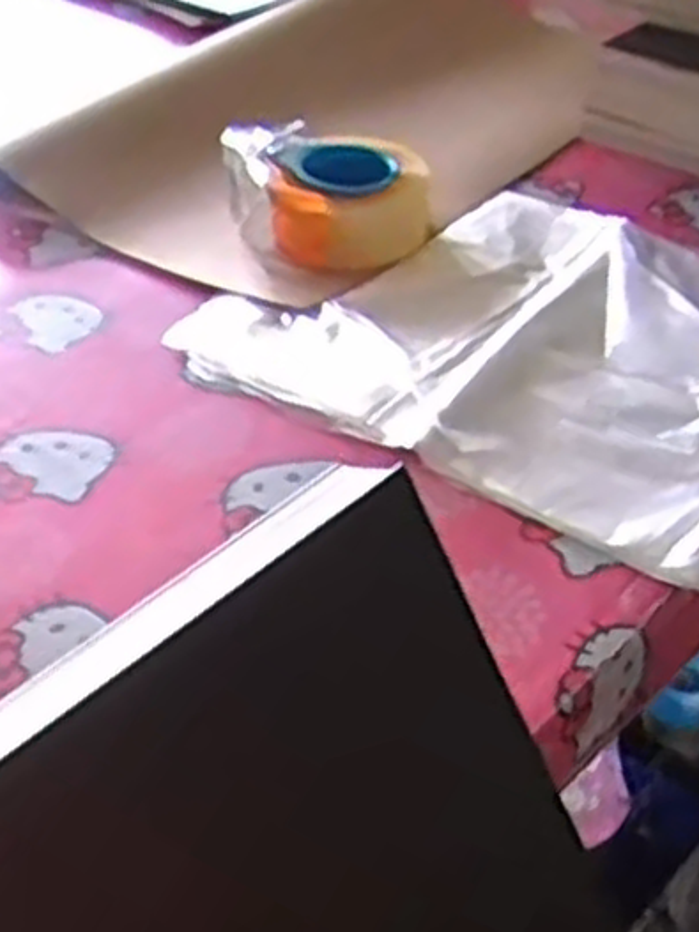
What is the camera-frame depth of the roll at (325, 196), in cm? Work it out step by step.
Opposite edges: (230, 196), (429, 196)
Physical size parallel to the image plane ≈ 15.5 cm
Size in pixels = 429 - 230 = 199 px
Focal length ≈ 1230 px
Depth = focal length * physical size / size in pixels = 1230 * 15.5 / 199 = 95.8 cm
